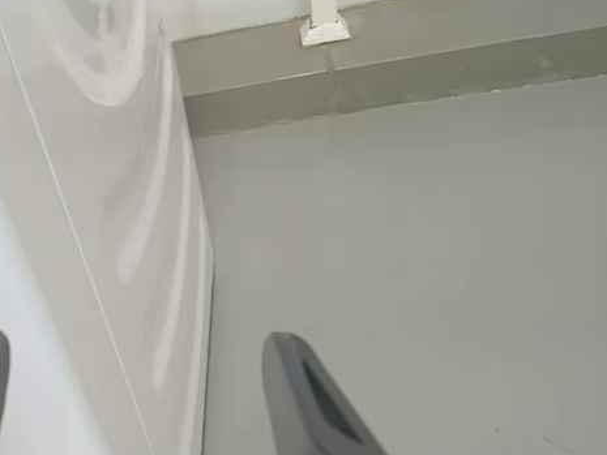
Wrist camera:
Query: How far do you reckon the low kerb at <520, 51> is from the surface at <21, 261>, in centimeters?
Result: 90.2
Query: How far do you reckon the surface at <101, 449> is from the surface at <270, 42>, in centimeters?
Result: 85.8
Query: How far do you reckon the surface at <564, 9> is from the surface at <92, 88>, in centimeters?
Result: 90.0
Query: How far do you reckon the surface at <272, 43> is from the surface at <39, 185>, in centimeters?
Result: 84.6
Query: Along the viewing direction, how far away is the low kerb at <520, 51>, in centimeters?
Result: 99.5
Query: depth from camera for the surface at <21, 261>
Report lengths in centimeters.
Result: 21.8
